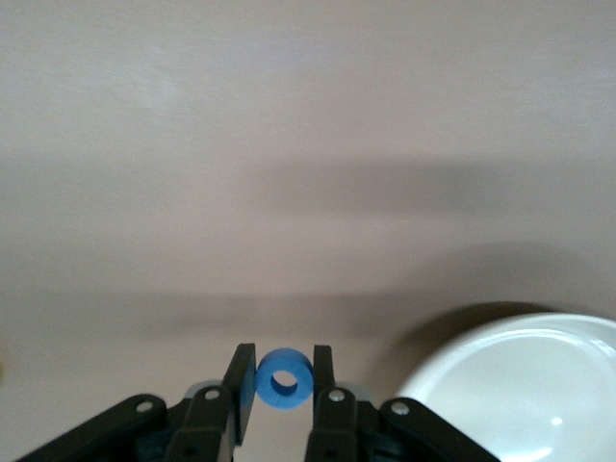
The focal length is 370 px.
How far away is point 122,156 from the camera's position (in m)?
0.21

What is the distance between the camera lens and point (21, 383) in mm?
250

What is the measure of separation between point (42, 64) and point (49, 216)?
0.09 meters

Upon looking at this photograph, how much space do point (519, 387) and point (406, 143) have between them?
17.6cm

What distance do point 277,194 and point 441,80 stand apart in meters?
0.11

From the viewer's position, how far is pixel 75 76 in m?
0.20

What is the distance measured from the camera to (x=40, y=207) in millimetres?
220

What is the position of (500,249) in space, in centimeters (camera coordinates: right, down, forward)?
(11.5, 1.0, 22.5)

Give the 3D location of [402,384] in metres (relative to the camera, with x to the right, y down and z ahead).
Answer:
(0.062, 0.102, 0.249)

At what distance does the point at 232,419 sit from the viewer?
0.381ft

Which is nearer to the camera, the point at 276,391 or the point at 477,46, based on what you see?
the point at 276,391

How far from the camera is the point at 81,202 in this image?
0.22 metres

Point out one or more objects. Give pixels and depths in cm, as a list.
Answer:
- round shallow cream-beige plate [520,384]: 24.2 cm

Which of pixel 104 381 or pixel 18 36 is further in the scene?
pixel 104 381

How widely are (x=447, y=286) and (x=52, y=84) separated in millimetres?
256

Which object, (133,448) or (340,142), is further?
(340,142)

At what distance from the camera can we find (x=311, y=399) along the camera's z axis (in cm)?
25.2

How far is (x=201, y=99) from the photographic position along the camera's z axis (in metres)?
0.20
